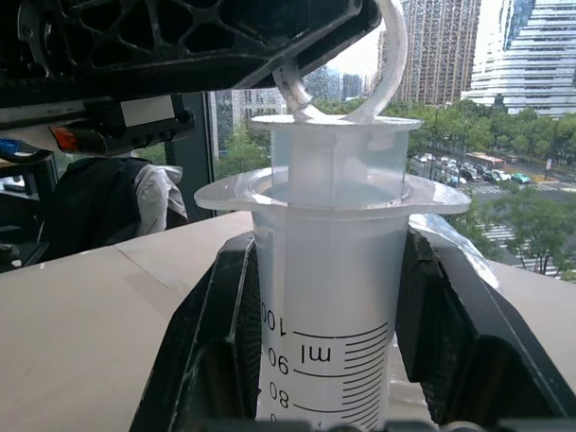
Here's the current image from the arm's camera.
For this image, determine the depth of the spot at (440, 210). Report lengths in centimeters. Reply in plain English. Close to 7.5 cm.
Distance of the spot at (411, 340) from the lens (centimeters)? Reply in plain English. Around 7.8 cm.
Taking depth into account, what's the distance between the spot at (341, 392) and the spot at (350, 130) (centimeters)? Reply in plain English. roughly 5.8 cm
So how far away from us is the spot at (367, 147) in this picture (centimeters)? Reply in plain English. Close to 7.2 cm.
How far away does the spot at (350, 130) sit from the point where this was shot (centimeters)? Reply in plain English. Somewhere near 7.0 cm.
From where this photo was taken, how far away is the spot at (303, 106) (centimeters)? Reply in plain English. 7.1 cm, roughly.
